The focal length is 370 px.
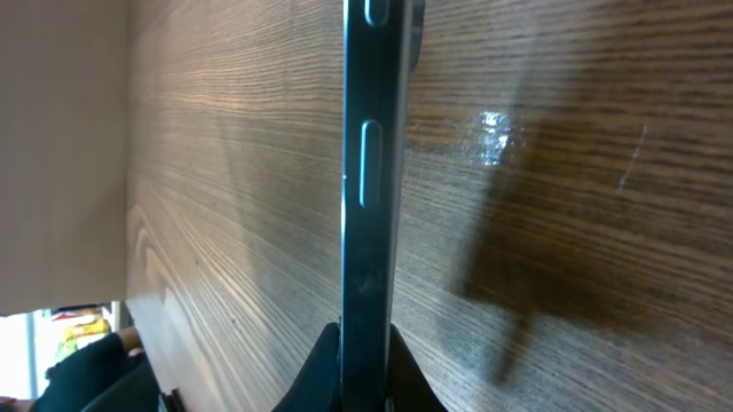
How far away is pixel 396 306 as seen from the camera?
16.2 centimetres

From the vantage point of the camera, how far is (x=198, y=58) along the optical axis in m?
0.36

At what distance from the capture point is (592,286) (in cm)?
10.3

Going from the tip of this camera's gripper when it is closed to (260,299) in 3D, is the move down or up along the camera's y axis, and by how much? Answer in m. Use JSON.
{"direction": "down", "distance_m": 0.034}

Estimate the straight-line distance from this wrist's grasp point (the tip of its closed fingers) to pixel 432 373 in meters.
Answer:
0.07

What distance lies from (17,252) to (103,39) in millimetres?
415

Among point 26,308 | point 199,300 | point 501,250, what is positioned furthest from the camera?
point 26,308

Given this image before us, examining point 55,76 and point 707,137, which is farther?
point 55,76

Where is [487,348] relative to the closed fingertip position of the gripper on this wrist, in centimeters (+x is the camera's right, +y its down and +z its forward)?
(4.4, 1.5, 3.5)

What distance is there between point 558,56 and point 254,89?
0.694 feet

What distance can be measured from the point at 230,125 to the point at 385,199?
0.27 m

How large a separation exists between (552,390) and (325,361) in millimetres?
82

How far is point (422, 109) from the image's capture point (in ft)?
0.49

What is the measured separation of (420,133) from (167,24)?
443 mm

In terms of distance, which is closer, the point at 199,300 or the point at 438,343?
the point at 438,343

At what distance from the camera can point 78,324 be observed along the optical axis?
6.695ft

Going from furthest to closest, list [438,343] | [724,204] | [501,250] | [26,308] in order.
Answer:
[26,308] → [438,343] → [501,250] → [724,204]

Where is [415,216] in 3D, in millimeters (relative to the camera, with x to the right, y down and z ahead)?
(21, 5, 153)

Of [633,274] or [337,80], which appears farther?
[337,80]

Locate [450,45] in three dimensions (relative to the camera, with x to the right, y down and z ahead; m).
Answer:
(0.033, -0.059, 0.137)

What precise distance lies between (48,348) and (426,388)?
2917 millimetres

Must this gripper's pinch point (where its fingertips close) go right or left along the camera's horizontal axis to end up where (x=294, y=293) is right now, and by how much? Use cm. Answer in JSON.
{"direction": "left", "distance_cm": 4.2}

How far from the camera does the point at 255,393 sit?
283 millimetres

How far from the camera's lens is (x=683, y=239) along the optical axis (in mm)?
88

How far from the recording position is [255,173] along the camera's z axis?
268mm

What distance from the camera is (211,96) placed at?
33.6 centimetres

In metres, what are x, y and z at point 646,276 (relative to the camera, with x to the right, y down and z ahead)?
(0.072, 0.018, 0.094)
